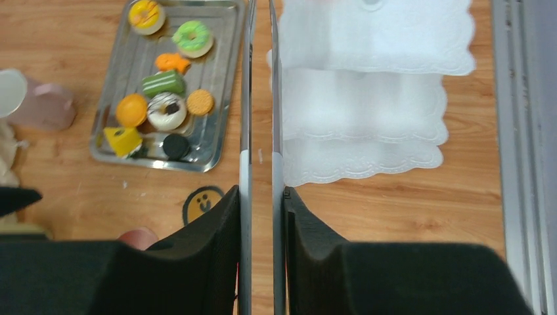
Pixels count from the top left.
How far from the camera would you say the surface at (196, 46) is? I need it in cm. 51.4 cm
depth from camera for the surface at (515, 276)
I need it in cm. 40.2 cm
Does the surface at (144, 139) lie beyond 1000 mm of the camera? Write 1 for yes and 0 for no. 0
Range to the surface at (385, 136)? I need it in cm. 32.2 cm
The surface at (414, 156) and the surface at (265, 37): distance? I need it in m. 0.337 m
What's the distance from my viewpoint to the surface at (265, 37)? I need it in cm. 53.0 cm
